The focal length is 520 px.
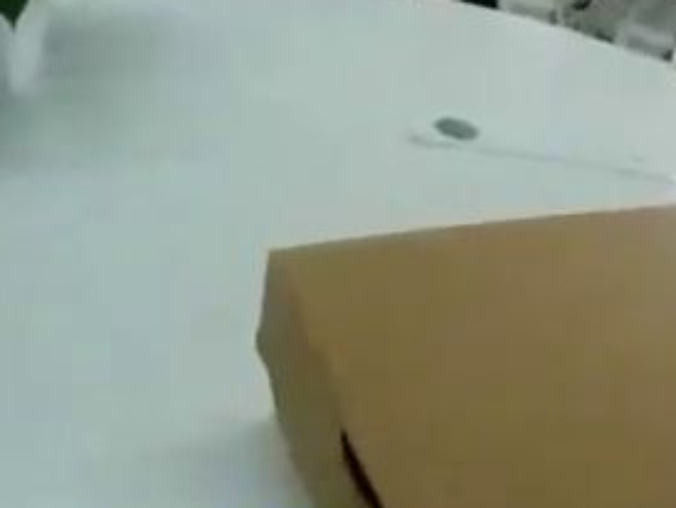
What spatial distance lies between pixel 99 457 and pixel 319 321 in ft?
0.437

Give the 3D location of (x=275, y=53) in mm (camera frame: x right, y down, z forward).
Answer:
(-81, -215, 543)

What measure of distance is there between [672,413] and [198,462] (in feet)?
0.584

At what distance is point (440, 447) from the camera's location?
4.29 inches

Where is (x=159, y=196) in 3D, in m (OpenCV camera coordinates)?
(-0.121, -0.038, 0.331)

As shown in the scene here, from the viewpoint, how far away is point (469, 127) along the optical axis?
467 mm

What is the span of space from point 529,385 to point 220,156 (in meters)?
0.302

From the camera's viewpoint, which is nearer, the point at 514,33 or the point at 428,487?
the point at 428,487

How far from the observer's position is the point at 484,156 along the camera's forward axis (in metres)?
0.425

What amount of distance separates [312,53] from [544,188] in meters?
0.309

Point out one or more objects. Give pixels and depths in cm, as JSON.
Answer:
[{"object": "flat brown cardboard shoe box", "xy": [568, 390], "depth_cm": 12.2}]

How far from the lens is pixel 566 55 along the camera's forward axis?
76.5 cm

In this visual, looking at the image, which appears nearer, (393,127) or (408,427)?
(408,427)

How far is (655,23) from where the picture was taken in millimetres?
2420

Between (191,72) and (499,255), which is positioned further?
(191,72)

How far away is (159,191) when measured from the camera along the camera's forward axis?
334 mm

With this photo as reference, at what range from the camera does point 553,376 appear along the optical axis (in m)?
0.125

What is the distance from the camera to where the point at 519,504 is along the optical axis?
3.85 inches
